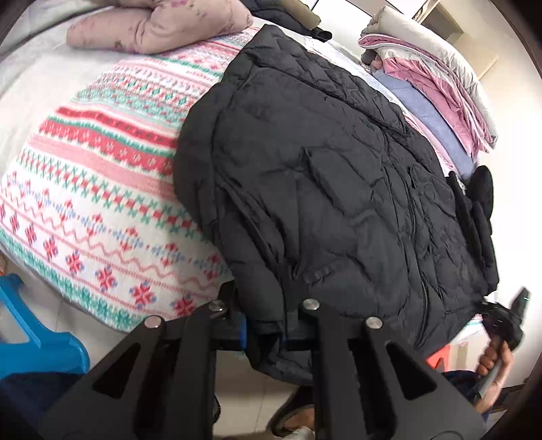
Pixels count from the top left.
[request] Is the point at column 414, row 210 further back in the scene than the point at column 230, row 232?
[reply] yep
[request] The point at column 388, row 160 vs the point at column 410, row 321: is the first one farther from the camera?
[reply] yep
[request] Judge whether the point at column 113, row 302 lies more than 5 cm away from the camera.
[reply] yep
